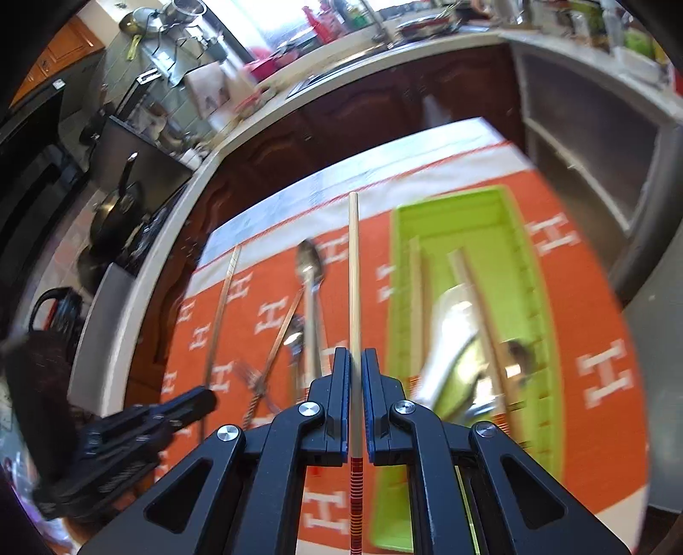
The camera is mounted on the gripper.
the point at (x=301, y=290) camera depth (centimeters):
33.1
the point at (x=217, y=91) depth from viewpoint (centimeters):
80.2
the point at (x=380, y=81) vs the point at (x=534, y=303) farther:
point at (x=380, y=81)
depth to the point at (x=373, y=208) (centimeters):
34.9
